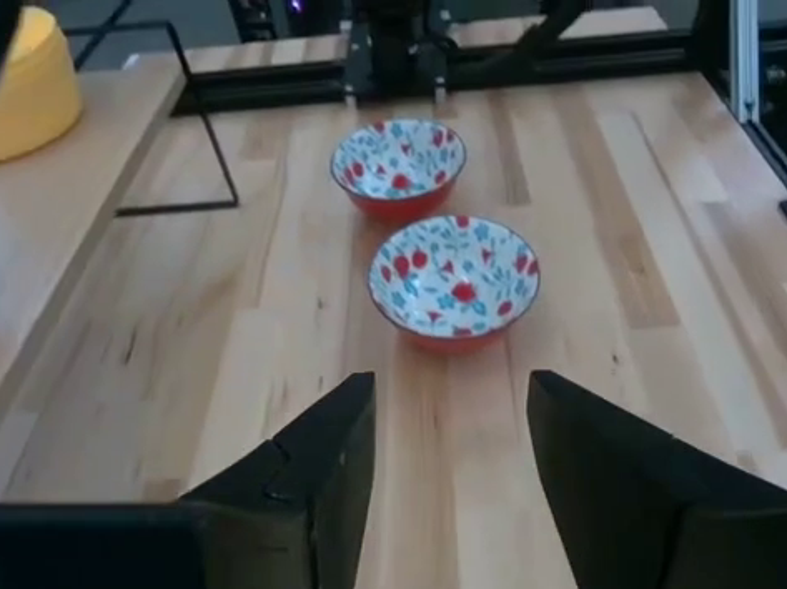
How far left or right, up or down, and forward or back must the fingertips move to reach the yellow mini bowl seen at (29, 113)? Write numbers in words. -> left twenty-six centimetres, then up five centimetres, then forward twenty-seven centimetres
